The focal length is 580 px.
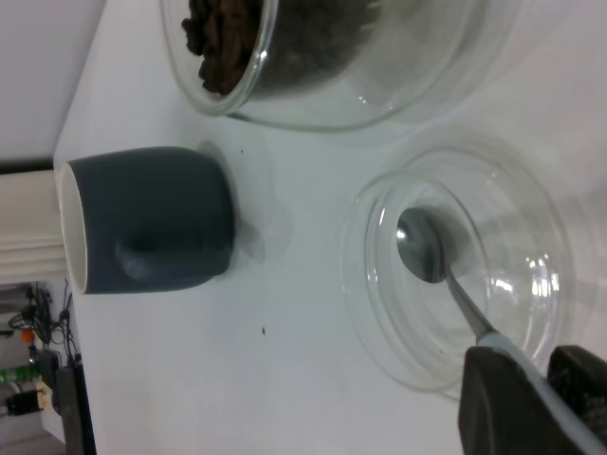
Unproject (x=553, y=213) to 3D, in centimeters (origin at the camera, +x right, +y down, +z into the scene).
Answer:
(7.5, -0.6, 17.2)

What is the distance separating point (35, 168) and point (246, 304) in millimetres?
736

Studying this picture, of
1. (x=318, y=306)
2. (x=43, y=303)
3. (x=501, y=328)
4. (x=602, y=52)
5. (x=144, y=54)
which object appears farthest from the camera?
(x=43, y=303)

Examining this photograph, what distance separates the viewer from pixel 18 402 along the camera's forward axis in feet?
7.203

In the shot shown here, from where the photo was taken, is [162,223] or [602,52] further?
[162,223]

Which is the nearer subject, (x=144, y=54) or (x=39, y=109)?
(x=144, y=54)

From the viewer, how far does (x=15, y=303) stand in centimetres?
202.0

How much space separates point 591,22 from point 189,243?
0.232 m

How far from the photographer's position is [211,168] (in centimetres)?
36.2

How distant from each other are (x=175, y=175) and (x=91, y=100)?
14.58 inches

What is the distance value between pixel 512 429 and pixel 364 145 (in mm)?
166

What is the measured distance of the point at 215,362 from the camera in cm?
42.0

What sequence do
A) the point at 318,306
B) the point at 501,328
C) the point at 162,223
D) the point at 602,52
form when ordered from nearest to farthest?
the point at 602,52 → the point at 501,328 → the point at 318,306 → the point at 162,223

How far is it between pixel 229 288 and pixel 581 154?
10.24 inches

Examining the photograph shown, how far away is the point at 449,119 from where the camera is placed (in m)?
0.202

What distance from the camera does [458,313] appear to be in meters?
0.208

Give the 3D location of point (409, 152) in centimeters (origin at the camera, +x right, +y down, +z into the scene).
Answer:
(4.2, -3.1, 22.1)

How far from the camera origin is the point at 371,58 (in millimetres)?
230

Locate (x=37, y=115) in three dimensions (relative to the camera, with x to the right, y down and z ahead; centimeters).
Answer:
(-34.6, -15.6, 77.3)

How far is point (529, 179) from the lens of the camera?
0.581 feet

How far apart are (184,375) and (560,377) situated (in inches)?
15.94

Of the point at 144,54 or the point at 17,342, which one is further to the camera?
the point at 17,342

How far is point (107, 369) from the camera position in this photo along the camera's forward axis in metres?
0.747
